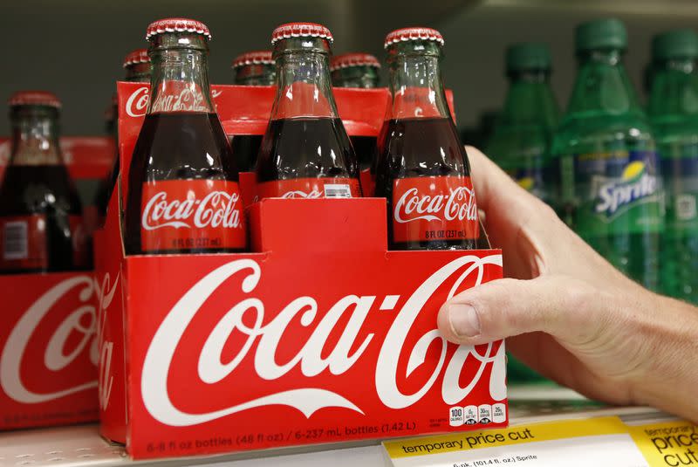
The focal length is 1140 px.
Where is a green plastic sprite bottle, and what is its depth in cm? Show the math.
Pixel: (610, 158)
Opposite edges: (589, 22), (633, 278)
Span in the image = sqrt((633 - 589)^2 + (278 - 22)^2) = 260 px
Physical span: about 16.3 cm
Distance = focal length * physical span / span in the image = 1140 * 16.3 / 260 = 71.5 cm
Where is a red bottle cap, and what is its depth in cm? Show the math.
Pixel: (177, 27)
Opposite edges: (147, 27), (207, 27)
Span in the image = 207 - 147 = 60 px
Physical span: about 2.6 cm
Distance = focal length * physical span / span in the image = 1140 * 2.6 / 60 = 49.4 cm
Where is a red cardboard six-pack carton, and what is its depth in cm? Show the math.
Pixel: (287, 320)
Opposite edges: (99, 303), (500, 341)
Span in the image = sqrt((500 - 99)^2 + (341 - 303)^2) = 403 px
Physical span: about 17.2 cm
Distance = focal length * physical span / span in the image = 1140 * 17.2 / 403 = 48.7 cm
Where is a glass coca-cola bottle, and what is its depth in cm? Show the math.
Pixel: (181, 154)
Opposite edges: (176, 18), (185, 252)
Span in the image = sqrt((185 - 176)^2 + (252 - 18)^2) = 234 px
Physical span: about 10.3 cm
Distance = focal length * physical span / span in the image = 1140 * 10.3 / 234 = 50.2 cm
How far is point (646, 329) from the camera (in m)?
0.569
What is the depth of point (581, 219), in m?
0.705
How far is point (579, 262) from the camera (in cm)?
58.2
